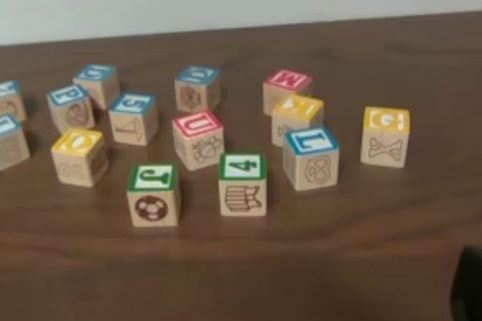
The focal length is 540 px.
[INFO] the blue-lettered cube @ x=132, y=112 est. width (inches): 1.5
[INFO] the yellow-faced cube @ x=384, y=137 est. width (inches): 1.2
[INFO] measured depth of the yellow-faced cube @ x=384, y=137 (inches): 14.6
